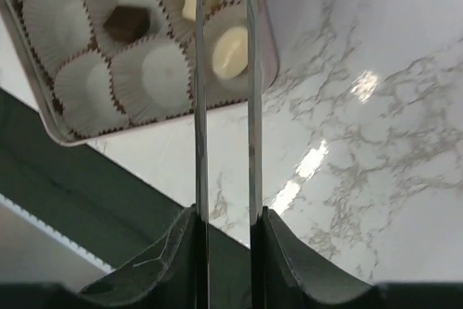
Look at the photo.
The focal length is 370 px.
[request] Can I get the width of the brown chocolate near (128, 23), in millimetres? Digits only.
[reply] 33
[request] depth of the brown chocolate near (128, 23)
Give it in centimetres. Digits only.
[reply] 26.8
